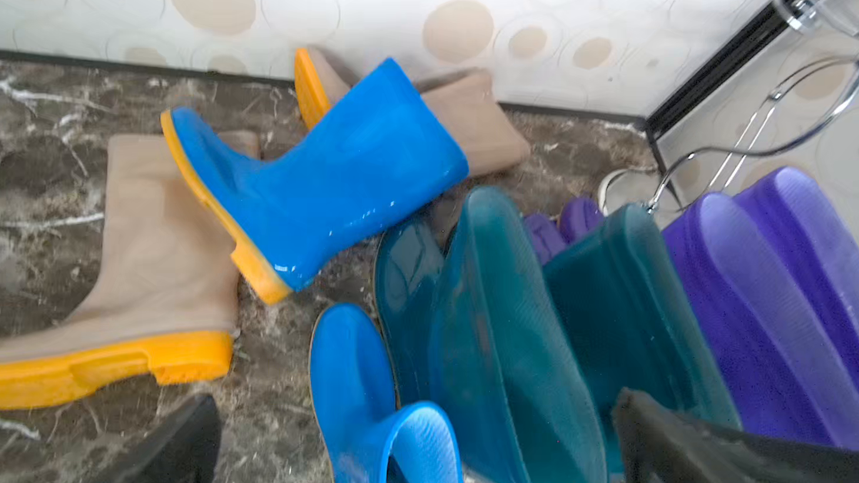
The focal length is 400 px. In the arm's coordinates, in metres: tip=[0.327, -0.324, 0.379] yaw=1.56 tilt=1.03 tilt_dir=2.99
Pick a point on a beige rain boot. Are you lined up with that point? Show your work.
Beige rain boot: at (155, 319)
Where the gripper would land if lowered vertically: (334, 438)
Offset right in the image ~ -0.173 m
Offset up in the image ~ 0.089 m
Image right, in the arm's axes = (cos(yaw), sin(yaw)) = (cos(1.56), sin(1.56)) = (0.011, 1.000)
Image up, in the arm's axes = (-sin(yaw), cos(yaw)) = (-1.000, 0.011)
Move = offset right * image right + offset up * image up = -0.173 * (0.011, 1.000) + 0.089 * (-1.000, 0.011) = (-0.091, -0.172) m
New position = tip + move = (0.327, -0.324) + (-0.091, -0.172) = (0.236, -0.496) m
Distance to move = sqrt((-0.091)**2 + (-0.172)**2) = 0.195 m
Lined up (within 0.02 m)? 0.195 >= 0.02, so no
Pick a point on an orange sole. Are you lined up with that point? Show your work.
Orange sole: at (182, 358)
Where the gripper would land if lowered vertically: (334, 438)
Offset right in the image ~ -0.142 m
Offset up in the image ~ 0.057 m
Image right, in the arm's axes = (cos(yaw), sin(yaw)) = (cos(1.56), sin(1.56)) = (0.011, 1.000)
Image up, in the arm's axes = (-sin(yaw), cos(yaw)) = (-1.000, 0.011)
Move = offset right * image right + offset up * image up = -0.142 * (0.011, 1.000) + 0.057 * (-1.000, 0.011) = (-0.059, -0.141) m
New position = tip + move = (0.327, -0.324) + (-0.059, -0.141) = (0.268, -0.465) m
Distance to move = sqrt((-0.059)**2 + (-0.141)**2) = 0.153 m
Lined up (within 0.02 m)? 0.153 >= 0.02, so no
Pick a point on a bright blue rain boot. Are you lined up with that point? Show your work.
Bright blue rain boot: at (378, 157)
Where the gripper would land if lowered vertically: (334, 438)
Offset right in the image ~ 0.021 m
Offset up in the image ~ 0.265 m
Image right, in the arm's axes = (cos(yaw), sin(yaw)) = (cos(1.56), sin(1.56)) = (0.011, 1.000)
Image up, in the arm's axes = (-sin(yaw), cos(yaw)) = (-1.000, 0.011)
Move = offset right * image right + offset up * image up = 0.021 * (0.011, 1.000) + 0.265 * (-1.000, 0.011) = (-0.265, 0.024) m
New position = tip + move = (0.327, -0.324) + (-0.265, 0.024) = (0.062, -0.300) m
Distance to move = sqrt((-0.265)**2 + 0.024**2) = 0.266 m
Lined up (within 0.02 m)? 0.266 >= 0.02, so no
